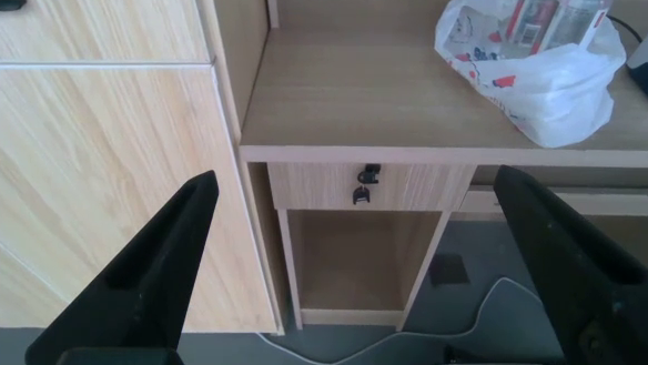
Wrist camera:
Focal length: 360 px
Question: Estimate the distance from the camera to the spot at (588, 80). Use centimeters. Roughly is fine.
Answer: The spot at (588, 80) sits about 43 centimeters away.

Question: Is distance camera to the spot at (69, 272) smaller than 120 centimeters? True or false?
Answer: True

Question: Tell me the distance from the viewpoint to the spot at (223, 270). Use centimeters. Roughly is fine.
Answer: It's roughly 69 centimeters from the lens.

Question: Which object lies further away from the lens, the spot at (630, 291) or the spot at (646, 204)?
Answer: The spot at (646, 204), it's more distant.

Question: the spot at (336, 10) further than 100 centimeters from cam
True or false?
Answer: False

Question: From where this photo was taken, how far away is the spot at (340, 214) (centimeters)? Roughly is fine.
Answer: About 110 centimeters.

